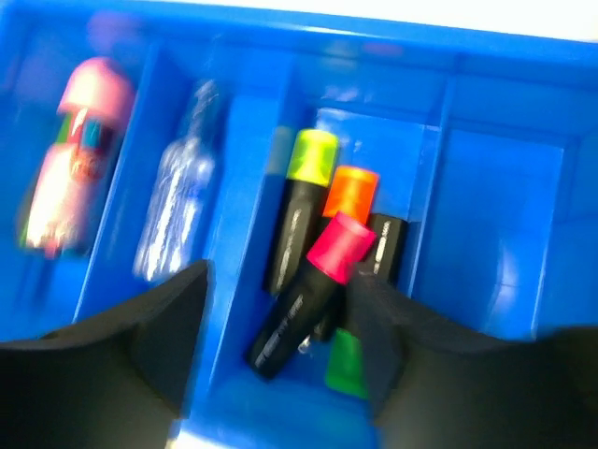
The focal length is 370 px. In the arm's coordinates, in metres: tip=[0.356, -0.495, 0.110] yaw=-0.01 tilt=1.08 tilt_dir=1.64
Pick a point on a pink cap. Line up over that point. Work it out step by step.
Pink cap: at (346, 240)
Where the gripper would land: (298, 277)
Error right in the image ≈ 0.027 m
Error up in the image ≈ 0.018 m
Image right, in the arm's axes = (cos(yaw), sin(yaw)) = (cos(-0.01), sin(-0.01)) = (1.000, -0.010)
Image up, in the arm's axes = (-sin(yaw), cos(yaw)) = (0.010, 1.000)
Move = error right × image right + error up × image up = 0.027 × (1.000, -0.010) + 0.018 × (0.010, 1.000) = (0.027, 0.018) m
New position = tip + move = (0.356, -0.495) + (0.027, 0.018) = (0.383, -0.477) m
Length of the move = √(0.027² + 0.018²) = 0.032 m
Lined up to begin with (within 0.02 m)? 0.032 ≥ 0.02, so no
